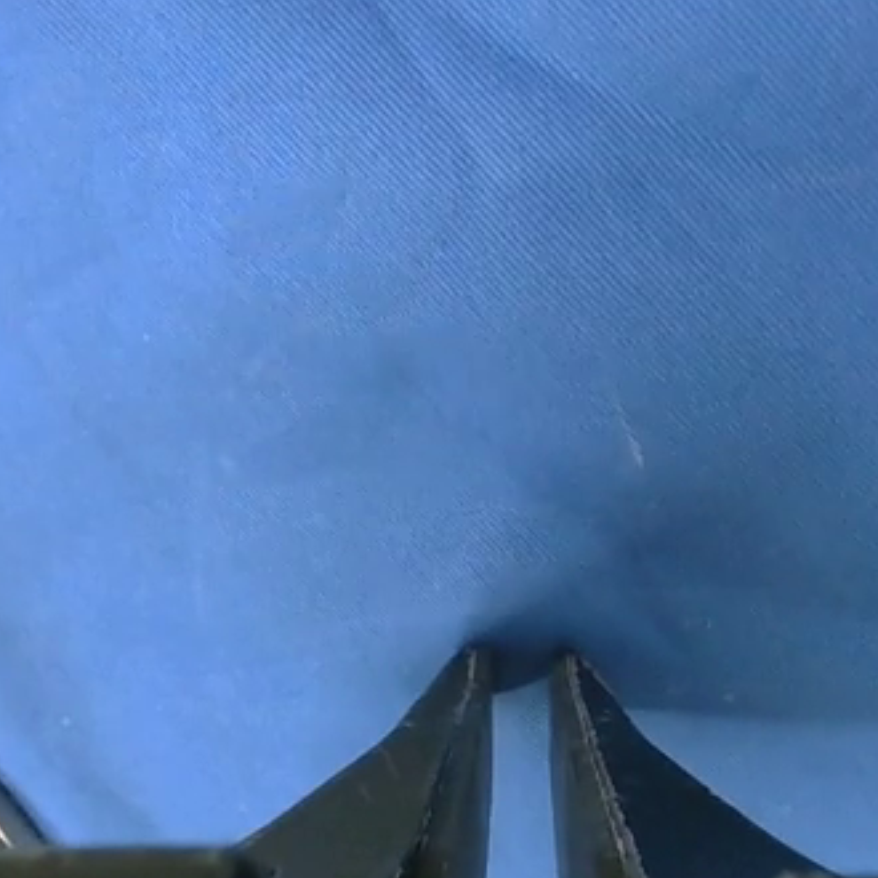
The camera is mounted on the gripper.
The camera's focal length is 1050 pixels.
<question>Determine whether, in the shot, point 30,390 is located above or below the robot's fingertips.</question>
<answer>above</answer>
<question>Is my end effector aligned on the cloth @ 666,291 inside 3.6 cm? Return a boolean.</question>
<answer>false</answer>
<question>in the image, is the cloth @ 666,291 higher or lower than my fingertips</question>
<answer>higher</answer>
